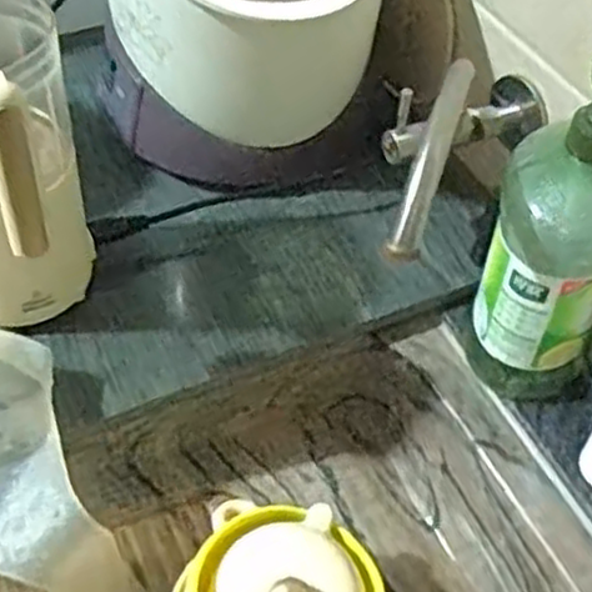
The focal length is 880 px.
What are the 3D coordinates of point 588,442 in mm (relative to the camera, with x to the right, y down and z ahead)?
(204, 101, 622)

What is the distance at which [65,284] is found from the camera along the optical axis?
64.5 cm

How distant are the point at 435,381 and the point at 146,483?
23.6cm

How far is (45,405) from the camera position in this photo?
2.014ft

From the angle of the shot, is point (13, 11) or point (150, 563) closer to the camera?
point (13, 11)

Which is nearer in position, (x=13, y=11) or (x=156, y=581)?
(x=13, y=11)

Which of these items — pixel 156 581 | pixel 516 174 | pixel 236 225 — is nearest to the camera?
pixel 516 174

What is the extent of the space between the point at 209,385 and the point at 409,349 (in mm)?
163

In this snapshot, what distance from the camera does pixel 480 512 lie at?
0.682m

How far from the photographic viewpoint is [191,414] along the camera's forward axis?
67.9 cm

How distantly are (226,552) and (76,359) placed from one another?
18.1cm

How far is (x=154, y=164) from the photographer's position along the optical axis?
0.765 m

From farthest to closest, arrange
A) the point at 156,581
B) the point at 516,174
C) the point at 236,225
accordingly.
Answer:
the point at 236,225 > the point at 156,581 > the point at 516,174

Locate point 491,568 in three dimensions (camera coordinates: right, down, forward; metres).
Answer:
(0.144, 0.199, 0.666)

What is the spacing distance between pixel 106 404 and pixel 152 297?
0.094m

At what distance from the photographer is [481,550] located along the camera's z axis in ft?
2.212

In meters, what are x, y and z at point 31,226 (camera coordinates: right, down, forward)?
(-0.157, -0.042, 0.522)

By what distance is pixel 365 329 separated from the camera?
27.61 inches

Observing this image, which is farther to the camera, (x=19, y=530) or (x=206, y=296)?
(x=206, y=296)

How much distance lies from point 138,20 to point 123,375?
0.284 metres

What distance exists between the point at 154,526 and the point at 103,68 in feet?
1.314

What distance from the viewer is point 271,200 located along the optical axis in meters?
0.761

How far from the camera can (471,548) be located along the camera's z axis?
679mm
